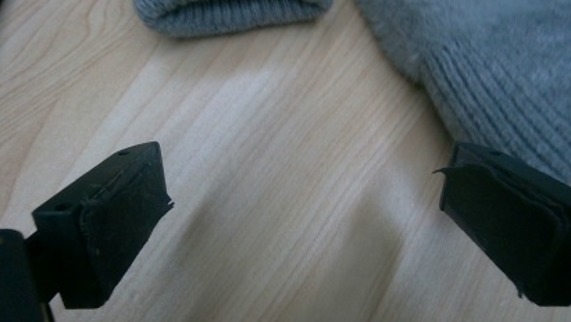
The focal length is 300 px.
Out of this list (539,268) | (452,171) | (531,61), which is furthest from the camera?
(531,61)

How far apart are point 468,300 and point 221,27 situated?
0.14 metres

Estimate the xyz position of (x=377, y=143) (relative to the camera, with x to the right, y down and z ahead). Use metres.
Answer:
(0.038, -0.007, 0.126)

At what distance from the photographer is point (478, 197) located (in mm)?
76

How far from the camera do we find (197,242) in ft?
0.35

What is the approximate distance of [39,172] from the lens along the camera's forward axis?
0.11 metres

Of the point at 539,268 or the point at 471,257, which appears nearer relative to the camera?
the point at 539,268

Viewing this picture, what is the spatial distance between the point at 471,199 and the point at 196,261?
0.09 m

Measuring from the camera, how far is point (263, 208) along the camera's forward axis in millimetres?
113

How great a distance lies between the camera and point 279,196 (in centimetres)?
11.5

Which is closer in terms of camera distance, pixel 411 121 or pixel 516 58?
pixel 516 58

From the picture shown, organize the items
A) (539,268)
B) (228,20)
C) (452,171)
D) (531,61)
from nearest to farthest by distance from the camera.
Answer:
(539,268) → (452,171) → (531,61) → (228,20)

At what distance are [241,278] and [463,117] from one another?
98 millimetres

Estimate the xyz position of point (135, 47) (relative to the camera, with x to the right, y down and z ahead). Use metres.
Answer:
(-0.068, -0.051, 0.135)

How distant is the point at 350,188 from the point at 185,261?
0.218 ft

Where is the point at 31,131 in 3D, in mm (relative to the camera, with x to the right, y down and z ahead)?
(-101, -12, 117)

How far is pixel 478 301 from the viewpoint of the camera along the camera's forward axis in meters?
0.11

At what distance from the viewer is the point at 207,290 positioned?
0.332 ft

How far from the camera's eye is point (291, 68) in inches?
5.37

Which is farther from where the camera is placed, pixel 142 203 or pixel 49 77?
pixel 49 77

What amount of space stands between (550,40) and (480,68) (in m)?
0.03

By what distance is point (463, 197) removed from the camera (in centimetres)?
8.2

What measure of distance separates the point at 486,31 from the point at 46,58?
183 mm
